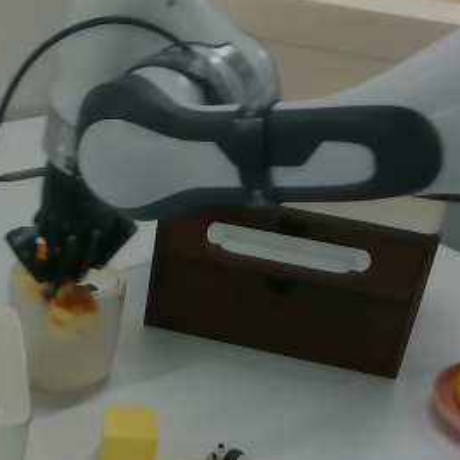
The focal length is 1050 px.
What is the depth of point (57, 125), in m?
0.859
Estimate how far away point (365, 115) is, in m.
0.638
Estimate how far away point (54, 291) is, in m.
1.020
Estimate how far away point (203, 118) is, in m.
0.692
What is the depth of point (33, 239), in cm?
95.4
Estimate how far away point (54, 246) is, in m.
0.966
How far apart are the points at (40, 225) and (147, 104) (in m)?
0.254
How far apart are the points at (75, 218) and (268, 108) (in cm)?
27.6
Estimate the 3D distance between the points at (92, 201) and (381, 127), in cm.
32.0
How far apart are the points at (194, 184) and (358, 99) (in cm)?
12.2
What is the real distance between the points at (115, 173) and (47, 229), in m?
0.221
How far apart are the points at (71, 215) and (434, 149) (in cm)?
36.0
